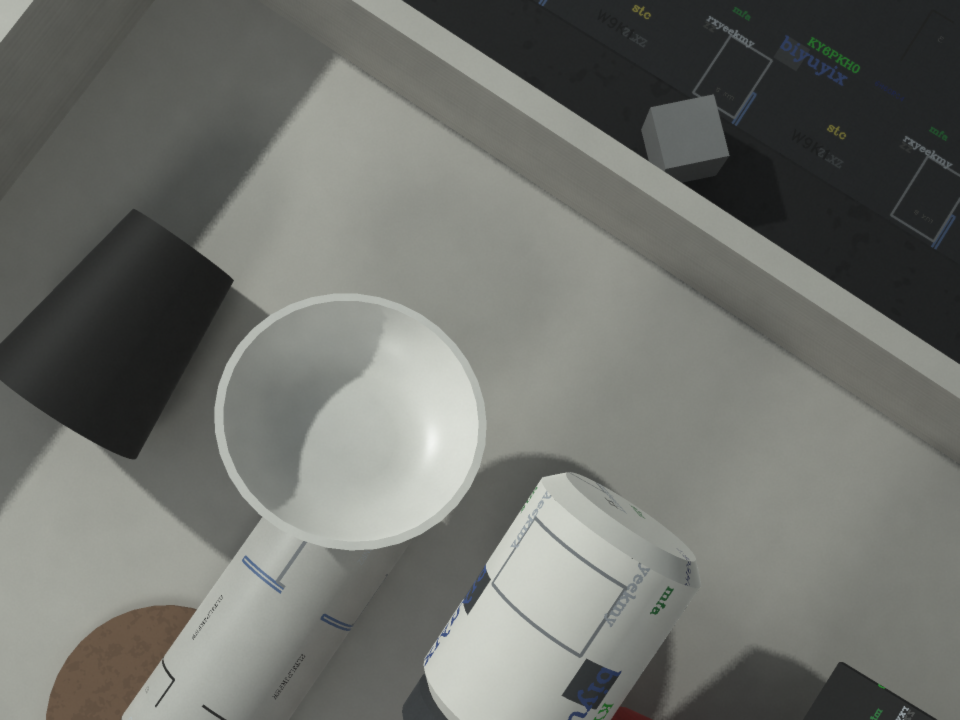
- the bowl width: 4 inches
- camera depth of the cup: 16 inches
